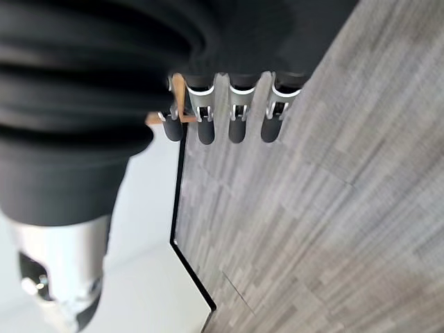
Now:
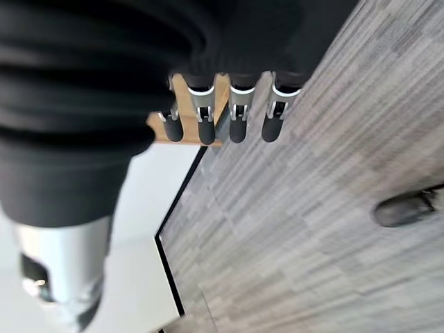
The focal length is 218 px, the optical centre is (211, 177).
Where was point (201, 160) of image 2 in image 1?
[187, 145]
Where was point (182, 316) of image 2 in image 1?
[214, 310]
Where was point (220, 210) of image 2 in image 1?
[215, 181]
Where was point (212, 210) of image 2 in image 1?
[209, 185]
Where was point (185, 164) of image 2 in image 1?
[174, 153]
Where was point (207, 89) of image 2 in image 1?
on the gripper
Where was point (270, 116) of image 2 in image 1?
on the gripper
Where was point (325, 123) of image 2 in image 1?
hidden
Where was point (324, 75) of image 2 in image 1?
hidden
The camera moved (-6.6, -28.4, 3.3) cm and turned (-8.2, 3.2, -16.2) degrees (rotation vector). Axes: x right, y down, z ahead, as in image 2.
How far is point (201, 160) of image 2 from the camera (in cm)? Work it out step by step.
Same point in image 1: (187, 145)
Lens distortion: small
Without the rotation = (187, 145) rotated by (8.2, -3.2, 16.2) degrees = (189, 105)
Parallax in y = 105 - 160 = -55 px
Pixels from centre = 105 - 177 = -72 px
Depth = (focal length · move down - pixels from centre · move ahead) / parallax = (218 · (-28.4) - (-72) · 3.3) / (-55) = (-6191.2 - (-237.6)) / (-55) = -5953.6 / (-55) = 108.2 cm
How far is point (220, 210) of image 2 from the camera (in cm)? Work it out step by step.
Same point in image 1: (215, 181)
Lens distortion: small
Without the rotation = (215, 181) rotated by (8.2, -3.2, 16.2) degrees = (206, 149)
Parallax in y = 149 - 210 = -61 px
Pixels from centre = 149 - 177 = -28 px
Depth = (focal length · move down - pixels from centre · move ahead) / parallax = (218 · (-28.4) - (-28) · 3.3) / (-61) = (-6191.2 - (-92.4)) / (-61) = -6098.8 / (-61) = 100.0 cm
